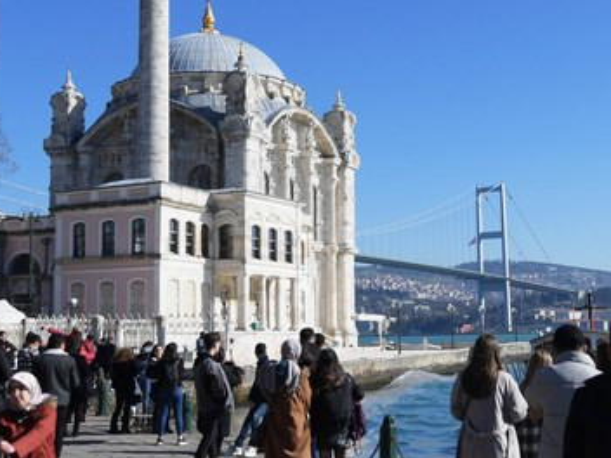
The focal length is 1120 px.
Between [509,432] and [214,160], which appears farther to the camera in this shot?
[214,160]

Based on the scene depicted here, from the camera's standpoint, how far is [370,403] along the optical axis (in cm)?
4260

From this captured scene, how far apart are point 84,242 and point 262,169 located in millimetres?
12004

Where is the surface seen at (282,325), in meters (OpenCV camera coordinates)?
(-1.13, 4.60, 54.03)

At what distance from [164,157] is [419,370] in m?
24.6

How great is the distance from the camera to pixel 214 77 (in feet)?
221

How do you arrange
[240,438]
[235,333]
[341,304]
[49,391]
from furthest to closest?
1. [341,304]
2. [235,333]
3. [240,438]
4. [49,391]

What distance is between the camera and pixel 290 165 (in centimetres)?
6262

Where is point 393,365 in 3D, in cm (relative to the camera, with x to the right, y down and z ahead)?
(470, 728, 6040)

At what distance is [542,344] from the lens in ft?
26.2

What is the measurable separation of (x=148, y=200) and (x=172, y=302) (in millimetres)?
4621

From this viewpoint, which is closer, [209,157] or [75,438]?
[75,438]

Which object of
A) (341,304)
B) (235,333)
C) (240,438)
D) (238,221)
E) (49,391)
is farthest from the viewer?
(341,304)

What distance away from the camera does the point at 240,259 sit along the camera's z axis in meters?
52.0

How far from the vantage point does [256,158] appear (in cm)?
5834

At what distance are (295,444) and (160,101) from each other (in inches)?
1659

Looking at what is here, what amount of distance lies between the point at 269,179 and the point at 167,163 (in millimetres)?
10681

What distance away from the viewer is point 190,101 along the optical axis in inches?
2474

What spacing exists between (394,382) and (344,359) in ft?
23.9

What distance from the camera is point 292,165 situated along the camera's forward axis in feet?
208

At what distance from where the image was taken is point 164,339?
3990 centimetres

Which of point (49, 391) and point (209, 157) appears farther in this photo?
point (209, 157)

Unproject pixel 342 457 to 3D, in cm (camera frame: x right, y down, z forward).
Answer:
(33, 199, 989)
